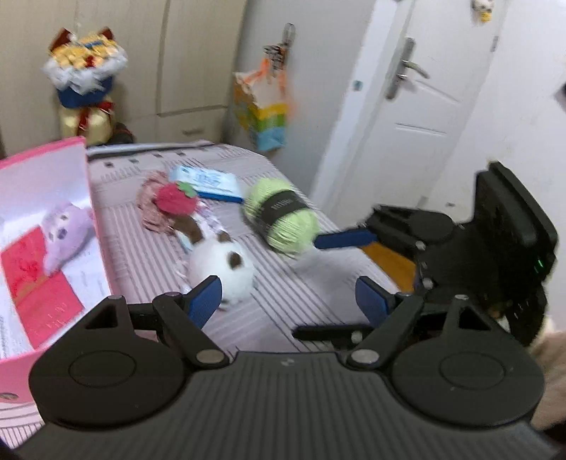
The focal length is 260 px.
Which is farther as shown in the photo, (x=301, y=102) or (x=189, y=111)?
(x=189, y=111)

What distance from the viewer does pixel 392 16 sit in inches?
21.00

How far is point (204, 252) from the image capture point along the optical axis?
0.27 meters

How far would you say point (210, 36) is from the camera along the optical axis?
0.88m

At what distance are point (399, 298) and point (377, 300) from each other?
12mm

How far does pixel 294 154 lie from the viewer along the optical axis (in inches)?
35.77

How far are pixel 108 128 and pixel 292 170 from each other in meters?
0.67

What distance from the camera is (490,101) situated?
3.266 ft

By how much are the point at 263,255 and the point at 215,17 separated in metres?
1.02

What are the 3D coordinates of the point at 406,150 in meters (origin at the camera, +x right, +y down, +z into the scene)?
(0.512, -0.286, 1.010)

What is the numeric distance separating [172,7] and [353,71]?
0.73m

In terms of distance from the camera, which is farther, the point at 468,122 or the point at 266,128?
the point at 468,122

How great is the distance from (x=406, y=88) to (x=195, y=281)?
0.88 meters

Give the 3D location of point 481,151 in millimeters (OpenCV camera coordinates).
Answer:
(1083, -365, 1133)

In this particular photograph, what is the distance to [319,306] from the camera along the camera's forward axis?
32.4cm

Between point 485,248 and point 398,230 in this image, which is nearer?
point 485,248

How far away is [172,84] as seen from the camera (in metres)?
0.93

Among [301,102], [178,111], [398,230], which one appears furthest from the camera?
[178,111]

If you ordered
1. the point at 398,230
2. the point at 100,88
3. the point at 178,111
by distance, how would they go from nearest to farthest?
the point at 398,230 → the point at 100,88 → the point at 178,111

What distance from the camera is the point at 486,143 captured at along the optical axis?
3.596 feet

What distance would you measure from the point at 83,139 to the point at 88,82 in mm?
420

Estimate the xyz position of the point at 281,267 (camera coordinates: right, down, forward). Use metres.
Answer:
(-0.006, 0.068, 0.361)

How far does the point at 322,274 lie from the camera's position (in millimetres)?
367
